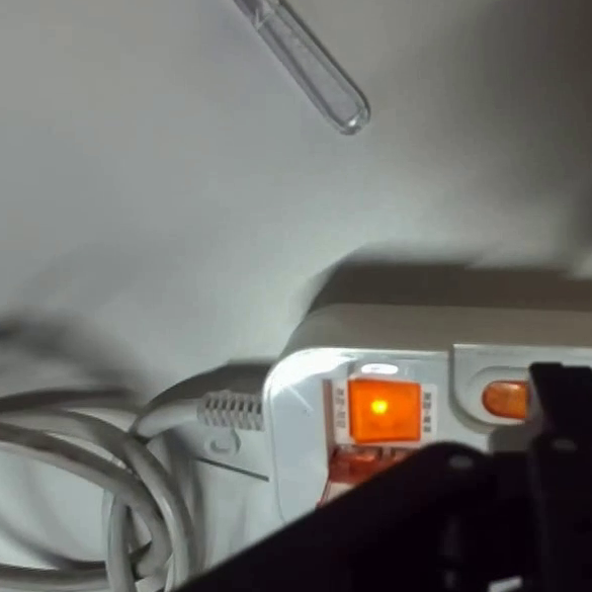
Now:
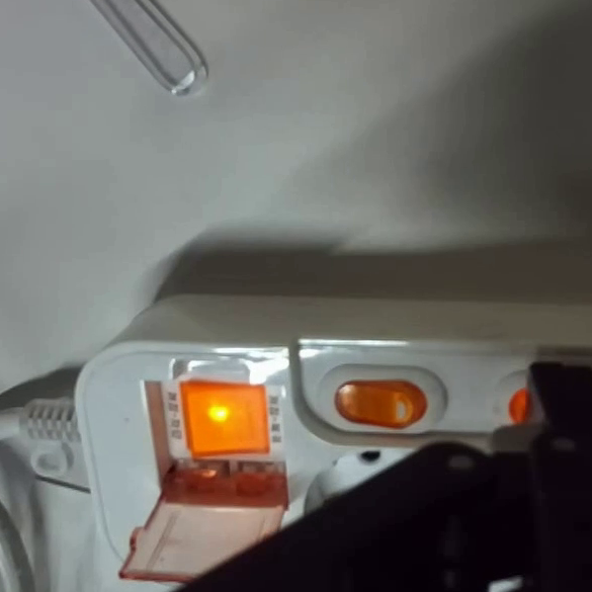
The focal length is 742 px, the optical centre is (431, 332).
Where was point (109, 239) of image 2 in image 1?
[275, 255]
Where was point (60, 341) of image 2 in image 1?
[225, 341]
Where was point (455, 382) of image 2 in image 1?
hidden
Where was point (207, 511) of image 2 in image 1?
hidden
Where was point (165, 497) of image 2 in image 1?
[331, 477]
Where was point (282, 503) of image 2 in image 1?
hidden
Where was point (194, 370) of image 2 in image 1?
[364, 371]
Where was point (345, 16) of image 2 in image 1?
[491, 66]
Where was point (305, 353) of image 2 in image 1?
[458, 356]
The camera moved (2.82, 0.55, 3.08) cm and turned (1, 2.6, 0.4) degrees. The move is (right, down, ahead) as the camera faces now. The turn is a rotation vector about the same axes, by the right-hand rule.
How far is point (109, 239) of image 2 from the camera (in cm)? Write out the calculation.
In image 1: (275, 255)
Lens distortion: small
With the camera's turn undone = (275, 255) rotated by (-1, -2.6, -0.4) degrees = (239, 269)
Parallax in x = 239 - 109 = 130 px
Pixels from centre = 239 - 431 = -192 px
Depth = (focal length * move right - pixels from centre * move ahead) / parallax = (742 * 2.82 - (-192) * 3.08) / 130 = (2092.44 - (-591.36)) / 130 = 2683.8 / 130 = 20.6 cm
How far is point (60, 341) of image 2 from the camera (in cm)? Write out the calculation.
In image 1: (225, 341)
Lens distortion: small
With the camera's turn undone = (225, 341) rotated by (-1, -2.6, -0.4) degrees = (188, 356)
Parallax in x = 188 - 60 = 128 px
Pixels from centre = 188 - 431 = -243 px
Depth = (focal length * move right - pixels from centre * move ahead) / parallax = (742 * 2.82 - (-243) * 3.08) / 128 = (2092.44 - (-748.44)) / 128 = 2840.88 / 128 = 22.2 cm
